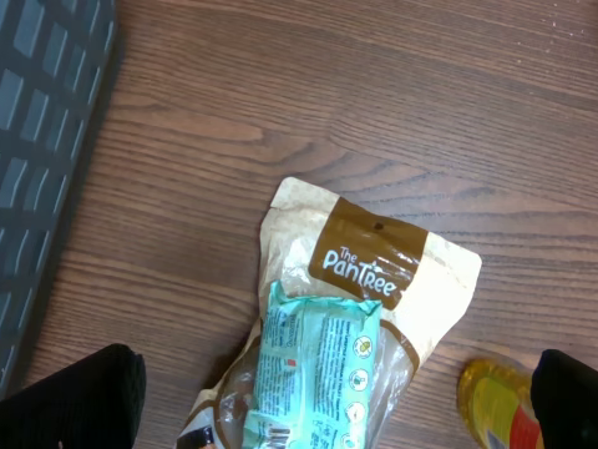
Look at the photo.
Let me know the depth of point (268, 327). Give it in centimeters.
=> 25.2cm
Compute the depth of point (538, 122) in camera coordinates. Give it in centimeters.
=> 30.9cm
What depth would a depth sensor at the camera report for point (320, 334), in centimeters?
=> 24.2cm
camera distance: point (217, 132) less than point (346, 322)? Yes or no?
=> No
Point (69, 207) is how far from the camera, in centimeters?
=> 30.2cm
What's the straight distance from point (320, 334) over to point (217, 132), in centimeters?
=> 17.0cm
Find the distance between point (125, 318) and the camera. Give it in centimeters.
=> 30.5cm
How far does point (268, 327) sit from point (538, 122), in centimeters?
=> 26.3cm
